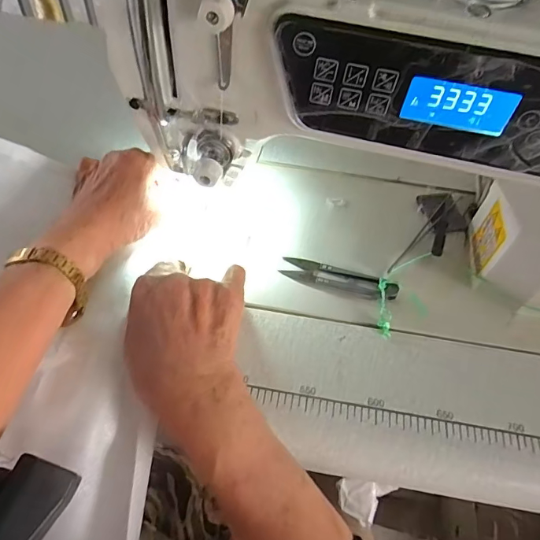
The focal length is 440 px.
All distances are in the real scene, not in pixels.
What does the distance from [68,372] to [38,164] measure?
186 millimetres

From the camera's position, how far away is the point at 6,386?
0.244 meters

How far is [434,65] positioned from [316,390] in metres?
0.222

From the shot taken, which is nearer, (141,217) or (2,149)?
(141,217)

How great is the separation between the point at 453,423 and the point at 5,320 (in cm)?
30.1

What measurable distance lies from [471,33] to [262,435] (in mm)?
241

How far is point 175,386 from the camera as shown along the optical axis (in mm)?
265

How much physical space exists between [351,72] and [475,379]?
0.245 meters

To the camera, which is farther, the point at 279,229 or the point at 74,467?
the point at 279,229

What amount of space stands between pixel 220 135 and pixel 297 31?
8.3cm

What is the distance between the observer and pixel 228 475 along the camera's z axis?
249 mm

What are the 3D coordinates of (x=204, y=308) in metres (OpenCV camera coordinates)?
(-0.044, 0.026, 0.296)

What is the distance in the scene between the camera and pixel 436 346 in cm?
35.1

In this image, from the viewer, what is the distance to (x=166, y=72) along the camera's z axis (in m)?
0.263

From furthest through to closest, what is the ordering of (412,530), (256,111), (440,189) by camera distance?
(412,530) → (440,189) → (256,111)

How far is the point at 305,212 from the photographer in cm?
42.5

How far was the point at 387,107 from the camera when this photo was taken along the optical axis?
0.243m

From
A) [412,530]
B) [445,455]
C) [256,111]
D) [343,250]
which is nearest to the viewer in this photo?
[256,111]

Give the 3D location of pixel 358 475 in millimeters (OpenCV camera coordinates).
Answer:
(63, 145, 312)

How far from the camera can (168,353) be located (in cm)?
27.3

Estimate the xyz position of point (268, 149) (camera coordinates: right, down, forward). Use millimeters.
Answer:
(-1, -129, 471)

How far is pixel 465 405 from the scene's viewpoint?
1.058 ft

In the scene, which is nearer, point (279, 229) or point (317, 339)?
point (317, 339)
